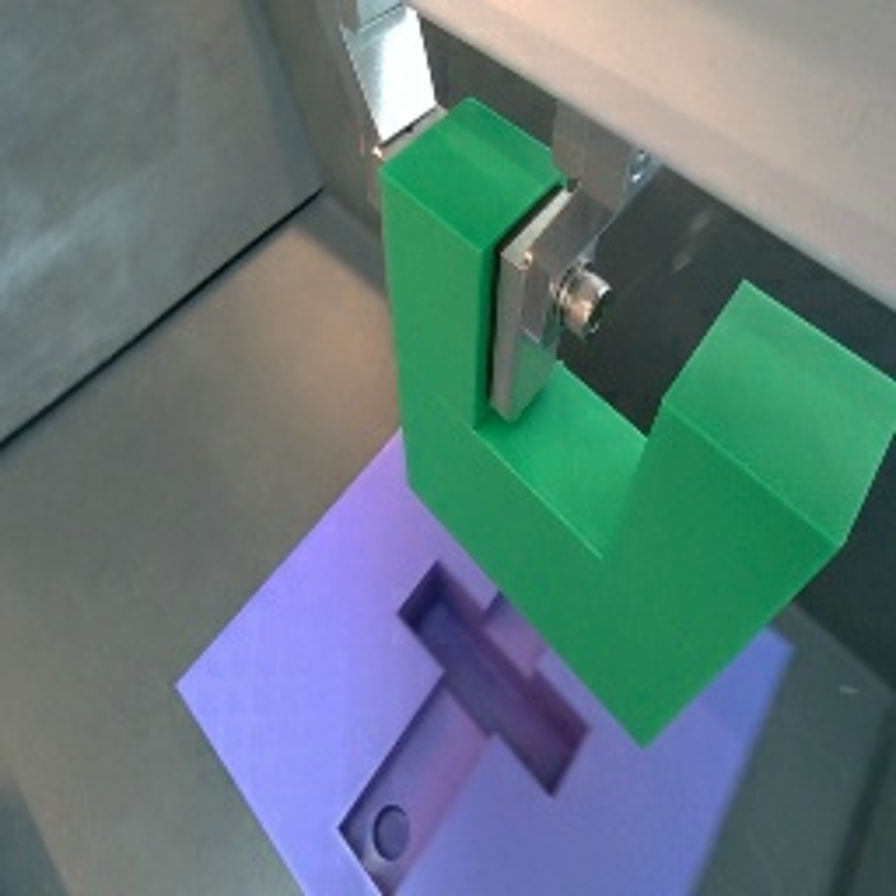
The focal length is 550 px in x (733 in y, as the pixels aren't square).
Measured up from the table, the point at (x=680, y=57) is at 30.3 cm.
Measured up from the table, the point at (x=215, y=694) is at 5.4 cm.
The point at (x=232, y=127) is 5.2 cm above the table.
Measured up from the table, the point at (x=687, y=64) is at 30.3 cm.
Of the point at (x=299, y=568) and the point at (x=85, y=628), the point at (x=299, y=568) is higher.
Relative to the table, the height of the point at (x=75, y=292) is 3.4 cm.
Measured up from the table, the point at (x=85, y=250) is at 4.6 cm.
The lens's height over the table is 33.6 cm.
